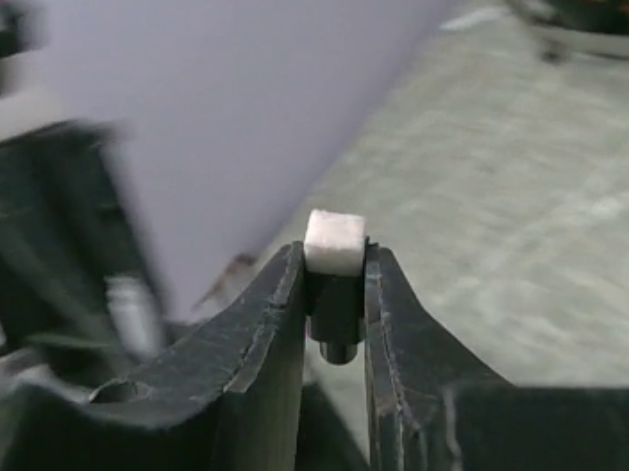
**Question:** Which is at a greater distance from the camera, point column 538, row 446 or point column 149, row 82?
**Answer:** Point column 149, row 82

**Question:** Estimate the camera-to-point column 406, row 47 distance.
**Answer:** 0.851 metres

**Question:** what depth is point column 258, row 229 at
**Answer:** 0.880 metres

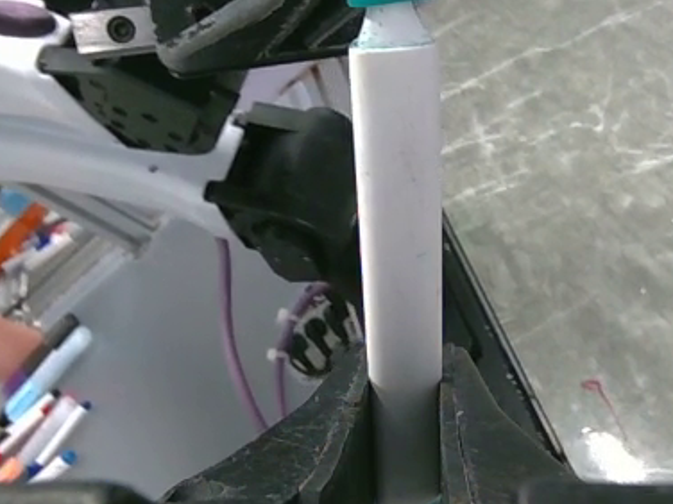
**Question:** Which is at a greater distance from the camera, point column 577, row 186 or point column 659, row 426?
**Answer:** Point column 577, row 186

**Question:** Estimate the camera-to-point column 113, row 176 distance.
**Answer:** 0.420 metres

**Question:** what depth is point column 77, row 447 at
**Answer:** 0.657 metres

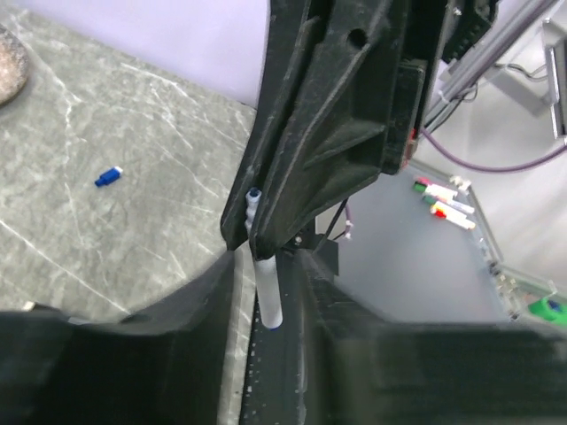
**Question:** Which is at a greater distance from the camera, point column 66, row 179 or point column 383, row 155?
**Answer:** Point column 66, row 179

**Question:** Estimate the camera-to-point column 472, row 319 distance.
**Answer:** 0.604 metres

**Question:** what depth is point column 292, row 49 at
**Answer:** 0.123 metres

